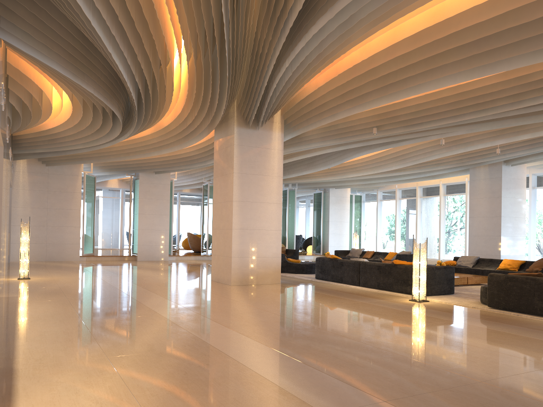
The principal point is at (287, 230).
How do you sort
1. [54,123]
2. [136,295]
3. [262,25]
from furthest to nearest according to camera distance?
[54,123]
[136,295]
[262,25]

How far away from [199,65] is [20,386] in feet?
26.6

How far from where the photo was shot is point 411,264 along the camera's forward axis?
30.7ft

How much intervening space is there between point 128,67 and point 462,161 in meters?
11.0

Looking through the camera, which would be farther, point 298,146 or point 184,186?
point 184,186

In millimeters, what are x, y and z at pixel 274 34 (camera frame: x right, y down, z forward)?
(-174, -2548, 6113)

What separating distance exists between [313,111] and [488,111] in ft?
11.2

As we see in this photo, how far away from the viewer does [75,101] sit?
12.0 metres

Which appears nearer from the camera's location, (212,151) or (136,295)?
(136,295)

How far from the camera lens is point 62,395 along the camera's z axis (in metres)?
3.23

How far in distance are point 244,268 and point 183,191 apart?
17449 mm

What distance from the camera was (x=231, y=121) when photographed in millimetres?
10551

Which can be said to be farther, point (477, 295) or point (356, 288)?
point (356, 288)

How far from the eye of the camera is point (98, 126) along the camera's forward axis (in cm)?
1151

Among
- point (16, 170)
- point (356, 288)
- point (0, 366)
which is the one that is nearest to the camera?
point (0, 366)

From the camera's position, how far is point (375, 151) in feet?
42.8

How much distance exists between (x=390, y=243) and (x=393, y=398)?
20.4 m

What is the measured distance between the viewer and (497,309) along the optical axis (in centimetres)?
757

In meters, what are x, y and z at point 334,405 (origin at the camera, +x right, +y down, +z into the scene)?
(0.31, 1.17, 3.15)

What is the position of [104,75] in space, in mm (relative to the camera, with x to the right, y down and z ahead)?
(-3191, -2706, 8197)

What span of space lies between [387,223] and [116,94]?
16867 mm

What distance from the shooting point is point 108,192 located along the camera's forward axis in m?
25.4

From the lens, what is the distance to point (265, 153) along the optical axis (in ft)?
35.4
